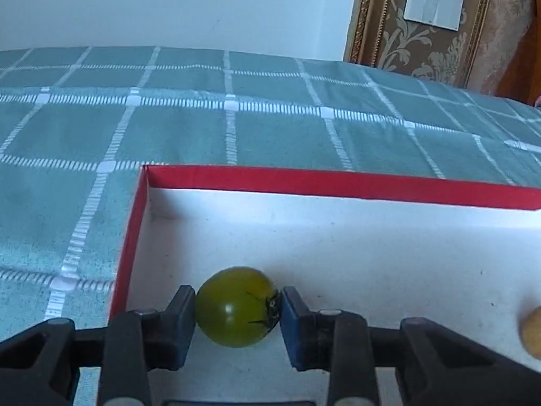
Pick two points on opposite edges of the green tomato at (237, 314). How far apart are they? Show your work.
Real size ≈ 3.1 cm
Edges: (237, 266), (237, 347)
Apparent size = 347 − 266 = 81 px
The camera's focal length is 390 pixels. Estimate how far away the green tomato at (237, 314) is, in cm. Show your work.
Depth = focal length × real size ÷ apparent size = 390 × 3.1 ÷ 81 = 14.9 cm
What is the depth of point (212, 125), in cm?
32.5
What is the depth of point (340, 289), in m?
0.193
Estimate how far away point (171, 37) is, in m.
0.680
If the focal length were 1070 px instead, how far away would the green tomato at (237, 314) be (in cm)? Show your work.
Depth = focal length × real size ÷ apparent size = 1070 × 3.1 ÷ 81 = 41.0 cm
